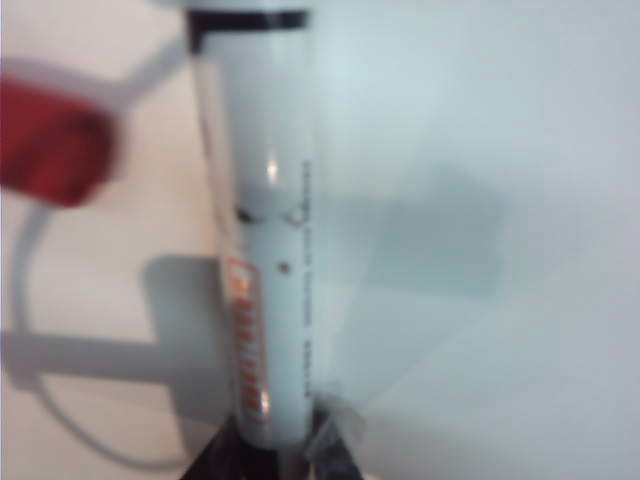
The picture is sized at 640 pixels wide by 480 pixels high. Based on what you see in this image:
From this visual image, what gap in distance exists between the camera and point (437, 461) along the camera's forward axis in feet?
0.340

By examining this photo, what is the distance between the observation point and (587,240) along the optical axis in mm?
74

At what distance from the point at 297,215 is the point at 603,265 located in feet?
0.167

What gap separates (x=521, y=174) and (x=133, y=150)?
0.202ft

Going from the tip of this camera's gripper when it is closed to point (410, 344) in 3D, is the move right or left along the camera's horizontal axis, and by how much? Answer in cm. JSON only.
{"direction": "right", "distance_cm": 2.5}

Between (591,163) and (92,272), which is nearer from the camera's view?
(591,163)

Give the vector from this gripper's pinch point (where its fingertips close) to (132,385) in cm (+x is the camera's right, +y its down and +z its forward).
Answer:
(-3.5, -0.4, 0.7)

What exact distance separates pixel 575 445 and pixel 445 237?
0.058 metres

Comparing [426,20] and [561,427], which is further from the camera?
[561,427]

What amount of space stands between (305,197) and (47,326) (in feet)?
0.215

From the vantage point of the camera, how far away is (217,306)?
9.0 cm

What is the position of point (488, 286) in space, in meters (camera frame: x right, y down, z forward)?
(0.028, 0.008, 0.080)

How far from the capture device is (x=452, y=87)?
0.211 ft

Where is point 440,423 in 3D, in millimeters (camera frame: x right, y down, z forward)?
(24, 39, 97)

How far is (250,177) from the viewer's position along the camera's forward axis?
0.068 metres

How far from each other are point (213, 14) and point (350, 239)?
0.040m

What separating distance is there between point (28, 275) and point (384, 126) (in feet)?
0.245

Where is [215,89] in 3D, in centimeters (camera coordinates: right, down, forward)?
(-1.6, -2.1, 6.5)

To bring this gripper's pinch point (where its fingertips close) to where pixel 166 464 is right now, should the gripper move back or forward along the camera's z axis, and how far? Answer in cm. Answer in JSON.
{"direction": "forward", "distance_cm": 2.0}

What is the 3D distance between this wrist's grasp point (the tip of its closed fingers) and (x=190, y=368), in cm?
2.2

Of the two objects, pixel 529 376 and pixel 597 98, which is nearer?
pixel 597 98

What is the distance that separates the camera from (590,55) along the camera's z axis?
61 millimetres

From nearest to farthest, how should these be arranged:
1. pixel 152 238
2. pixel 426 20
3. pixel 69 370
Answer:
pixel 426 20, pixel 152 238, pixel 69 370

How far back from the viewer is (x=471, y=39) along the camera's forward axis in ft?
0.201

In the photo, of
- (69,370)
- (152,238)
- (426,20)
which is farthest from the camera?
(69,370)

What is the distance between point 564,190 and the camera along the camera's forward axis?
70 millimetres

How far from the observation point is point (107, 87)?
0.070 m
